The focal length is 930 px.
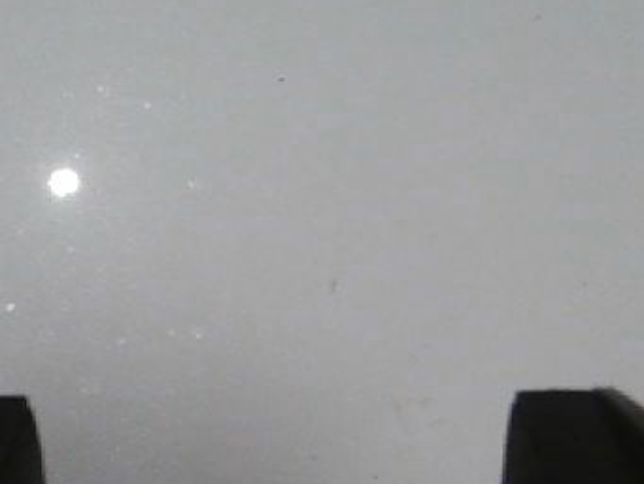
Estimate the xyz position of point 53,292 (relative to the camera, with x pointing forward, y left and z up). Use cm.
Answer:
(39.0, 11.4, -2.1)

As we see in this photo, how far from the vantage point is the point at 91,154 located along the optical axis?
42.4 cm

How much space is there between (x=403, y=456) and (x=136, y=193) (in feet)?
0.532

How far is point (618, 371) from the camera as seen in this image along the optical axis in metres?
0.394

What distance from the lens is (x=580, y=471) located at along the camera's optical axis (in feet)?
0.325

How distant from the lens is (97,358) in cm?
37.8

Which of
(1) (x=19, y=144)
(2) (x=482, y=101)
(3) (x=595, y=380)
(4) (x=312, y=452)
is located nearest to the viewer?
(4) (x=312, y=452)

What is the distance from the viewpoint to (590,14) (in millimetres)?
484

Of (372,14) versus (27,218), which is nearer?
(27,218)

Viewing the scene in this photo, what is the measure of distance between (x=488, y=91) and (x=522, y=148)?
3.5 centimetres

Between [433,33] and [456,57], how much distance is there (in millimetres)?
18

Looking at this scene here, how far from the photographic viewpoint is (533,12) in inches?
18.98

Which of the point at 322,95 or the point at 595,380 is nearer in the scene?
the point at 595,380

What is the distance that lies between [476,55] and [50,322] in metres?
0.243

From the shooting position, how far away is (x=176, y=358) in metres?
0.381

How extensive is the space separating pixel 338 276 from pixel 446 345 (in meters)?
0.053

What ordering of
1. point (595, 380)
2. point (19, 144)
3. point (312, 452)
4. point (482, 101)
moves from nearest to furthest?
point (312, 452) < point (595, 380) < point (19, 144) < point (482, 101)

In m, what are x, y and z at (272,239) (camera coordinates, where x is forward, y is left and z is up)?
(0.409, 0.022, 0.001)

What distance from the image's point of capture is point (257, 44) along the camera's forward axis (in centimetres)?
46.0

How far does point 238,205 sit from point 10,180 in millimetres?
105

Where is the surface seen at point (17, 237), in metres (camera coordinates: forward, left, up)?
(0.401, 0.134, 0.002)

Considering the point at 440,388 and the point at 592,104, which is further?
the point at 592,104

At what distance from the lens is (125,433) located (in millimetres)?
365
